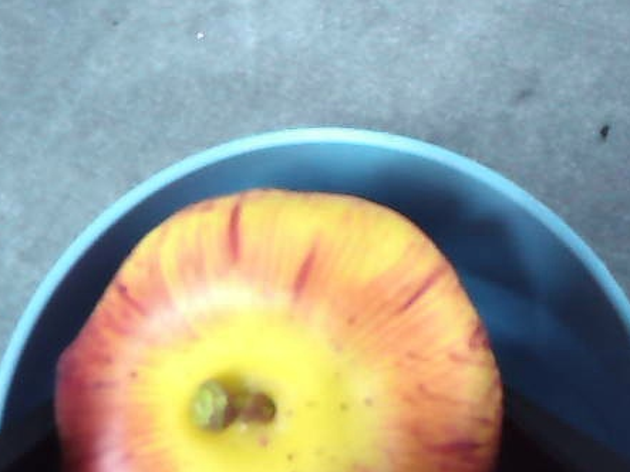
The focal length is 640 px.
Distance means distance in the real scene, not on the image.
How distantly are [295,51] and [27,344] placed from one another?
0.12m

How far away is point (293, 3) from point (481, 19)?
0.181ft

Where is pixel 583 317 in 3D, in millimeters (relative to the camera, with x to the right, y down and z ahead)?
(50, 15, 121)

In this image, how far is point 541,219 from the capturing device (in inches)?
4.61

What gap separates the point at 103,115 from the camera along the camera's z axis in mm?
184

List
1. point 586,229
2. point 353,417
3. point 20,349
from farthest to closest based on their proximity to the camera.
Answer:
1. point 586,229
2. point 20,349
3. point 353,417

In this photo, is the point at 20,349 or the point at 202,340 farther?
the point at 20,349

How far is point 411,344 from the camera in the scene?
8.5 cm

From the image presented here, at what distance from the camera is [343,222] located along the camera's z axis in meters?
0.09

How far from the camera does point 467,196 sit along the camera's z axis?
0.12 m

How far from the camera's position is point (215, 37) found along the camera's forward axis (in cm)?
19.0

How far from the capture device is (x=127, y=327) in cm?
8.8

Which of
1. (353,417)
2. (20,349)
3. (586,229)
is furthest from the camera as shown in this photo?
(586,229)

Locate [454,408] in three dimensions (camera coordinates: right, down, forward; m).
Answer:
(0.018, 0.023, 0.085)

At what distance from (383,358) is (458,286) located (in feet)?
0.06

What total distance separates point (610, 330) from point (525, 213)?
0.03 m

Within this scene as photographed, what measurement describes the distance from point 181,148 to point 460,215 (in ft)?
0.29

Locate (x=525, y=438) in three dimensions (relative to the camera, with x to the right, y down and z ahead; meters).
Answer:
(0.032, 0.031, 0.100)

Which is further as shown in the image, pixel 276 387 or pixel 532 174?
pixel 532 174

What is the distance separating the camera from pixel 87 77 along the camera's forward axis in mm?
187

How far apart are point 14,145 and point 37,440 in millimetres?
113

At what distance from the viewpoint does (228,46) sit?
189 mm

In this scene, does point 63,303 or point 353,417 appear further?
point 63,303
